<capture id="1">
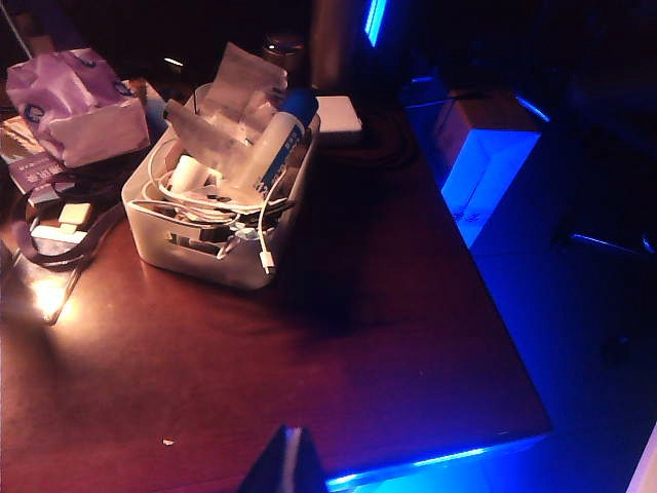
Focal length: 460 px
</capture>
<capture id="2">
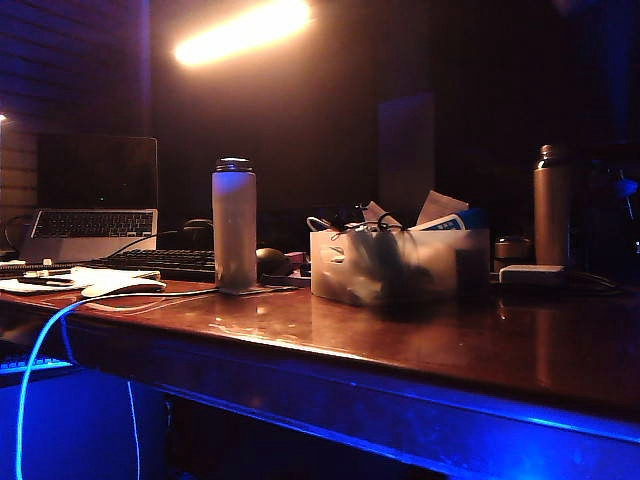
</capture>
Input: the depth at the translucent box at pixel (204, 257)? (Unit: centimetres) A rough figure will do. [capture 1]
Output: approx. 46 cm
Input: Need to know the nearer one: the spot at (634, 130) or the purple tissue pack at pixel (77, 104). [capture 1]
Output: the spot at (634, 130)
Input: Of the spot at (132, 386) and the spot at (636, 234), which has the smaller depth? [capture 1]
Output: the spot at (132, 386)
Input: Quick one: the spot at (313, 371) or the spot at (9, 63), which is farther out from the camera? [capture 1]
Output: the spot at (9, 63)
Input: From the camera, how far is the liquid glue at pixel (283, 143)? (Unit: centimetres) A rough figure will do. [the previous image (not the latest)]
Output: approx. 50 cm
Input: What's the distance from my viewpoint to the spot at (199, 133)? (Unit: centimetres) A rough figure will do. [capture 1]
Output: approx. 48 cm
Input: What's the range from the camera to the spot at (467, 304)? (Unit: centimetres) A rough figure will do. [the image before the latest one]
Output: approx. 52 cm
